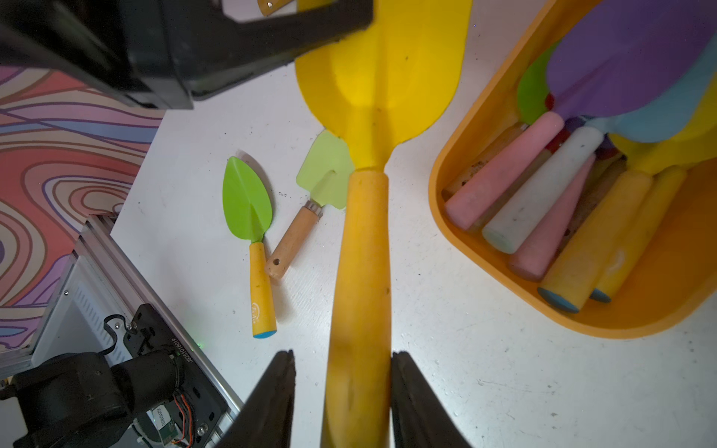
> If I want the fingers aimed exactly at the yellow shovel near (379,81), how do I shift them without going forward?
(A) 15 mm to the right, then 91 mm down
(B) 15 mm to the right, then 91 mm up
B
> Report the distance the yellow shovel near (379,81) lies ahead of the fingertips along the gripper's heading.
(A) 105 mm
(B) 73 mm
B
